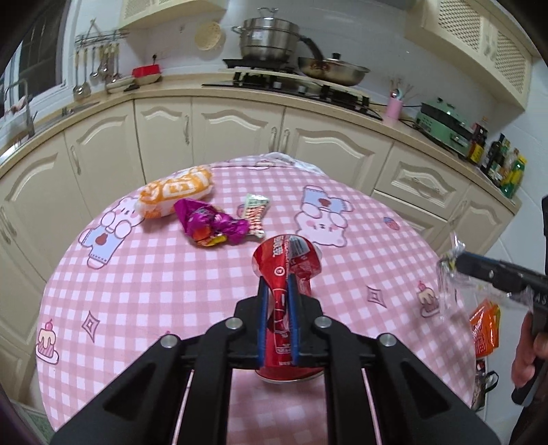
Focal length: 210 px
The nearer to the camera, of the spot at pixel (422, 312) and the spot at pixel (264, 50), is the spot at pixel (422, 312).
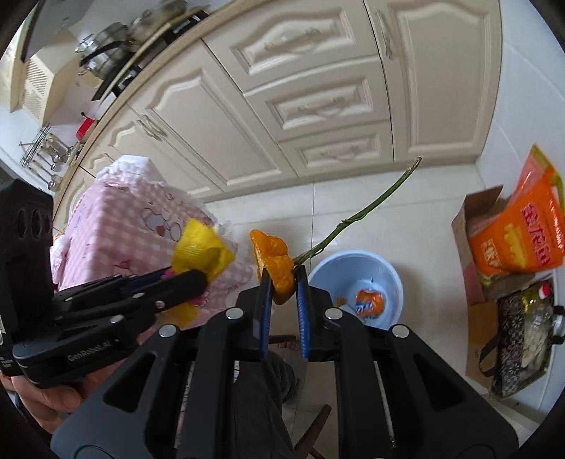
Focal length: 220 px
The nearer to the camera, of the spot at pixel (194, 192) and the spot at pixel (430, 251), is the spot at pixel (430, 251).
